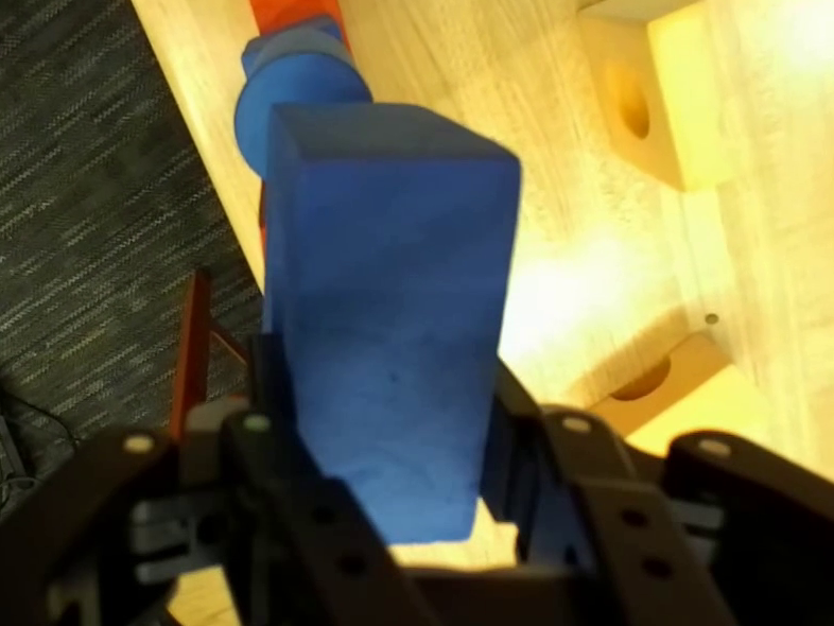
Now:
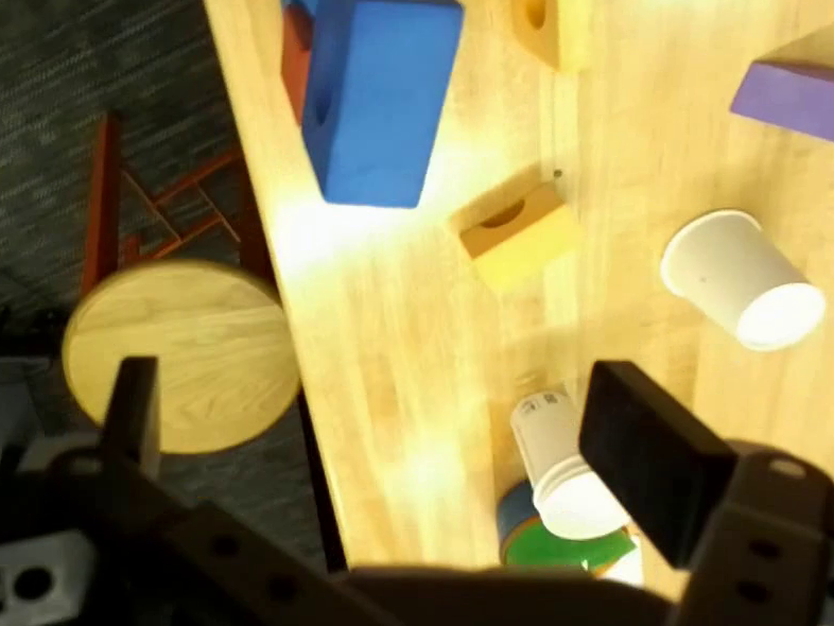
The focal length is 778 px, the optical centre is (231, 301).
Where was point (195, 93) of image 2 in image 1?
hidden
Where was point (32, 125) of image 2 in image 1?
[122, 292]
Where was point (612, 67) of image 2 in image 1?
[765, 171]
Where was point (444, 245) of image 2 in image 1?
hidden
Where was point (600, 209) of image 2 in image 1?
[784, 358]
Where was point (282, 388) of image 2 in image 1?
hidden
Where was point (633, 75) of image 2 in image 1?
[800, 178]
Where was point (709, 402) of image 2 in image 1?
out of view
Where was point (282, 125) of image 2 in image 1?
hidden
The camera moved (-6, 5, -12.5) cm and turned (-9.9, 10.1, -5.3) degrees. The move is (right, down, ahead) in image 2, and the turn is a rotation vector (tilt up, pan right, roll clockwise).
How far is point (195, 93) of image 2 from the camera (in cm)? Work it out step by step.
Match in image 1: hidden, so can't triangulate
Depth by eye: about 154.6 cm
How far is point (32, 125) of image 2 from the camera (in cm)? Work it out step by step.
Match in image 1: (122, 292)
Lens distortion: small
Without the rotation = (122, 292) rotated by (9.9, -10.1, 5.3) degrees = (-19, 135)
Disparity in x = -19 - 32 = -51 px
Pixels from centre = -19 - 231 = -250 px
Depth = (focal length * move right - pixels from centre * move ahead) / disparity = (778 * (-6) - (-250) * (-12.5)) / (-51) = (-4668 - 3125) / (-51) = -7793 / (-51) = 152.8 cm
